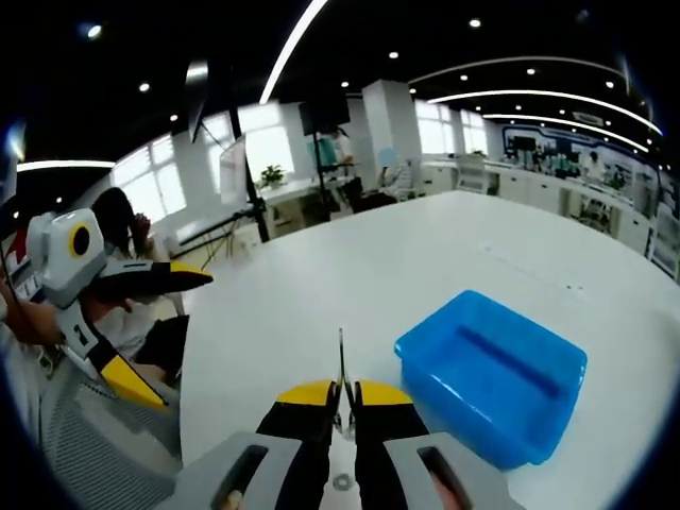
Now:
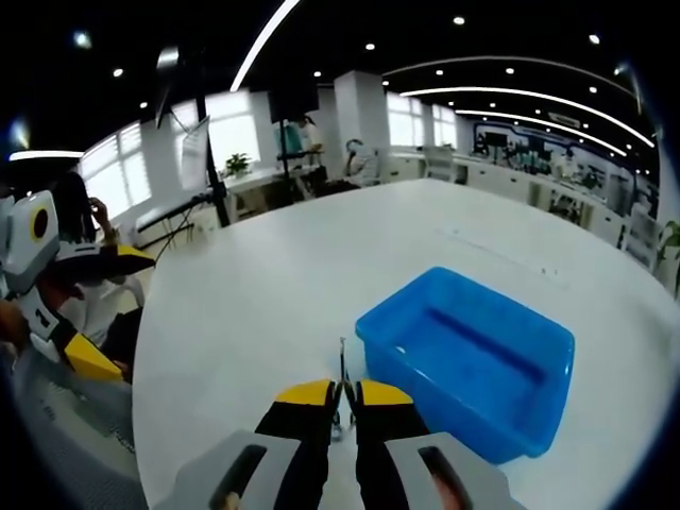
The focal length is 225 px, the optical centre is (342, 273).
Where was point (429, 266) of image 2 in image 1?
[462, 289]
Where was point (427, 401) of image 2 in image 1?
[450, 412]
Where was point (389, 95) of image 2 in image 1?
[417, 102]
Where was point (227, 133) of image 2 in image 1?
[260, 144]
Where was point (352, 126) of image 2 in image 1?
[383, 136]
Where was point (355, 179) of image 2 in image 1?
[390, 190]
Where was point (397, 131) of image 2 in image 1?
[428, 138]
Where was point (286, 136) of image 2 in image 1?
[320, 149]
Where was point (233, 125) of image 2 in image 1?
[265, 137]
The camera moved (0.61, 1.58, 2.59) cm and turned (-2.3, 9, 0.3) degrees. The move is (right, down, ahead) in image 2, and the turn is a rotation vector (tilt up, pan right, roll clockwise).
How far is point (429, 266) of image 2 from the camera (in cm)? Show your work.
In image 1: (462, 289)
Lens distortion: too large to triangulate
Depth by eye ≈ 31.9 cm
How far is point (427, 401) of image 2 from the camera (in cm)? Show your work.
In image 1: (450, 412)
Lens distortion: too large to triangulate
Depth by eye ≈ 13.0 cm
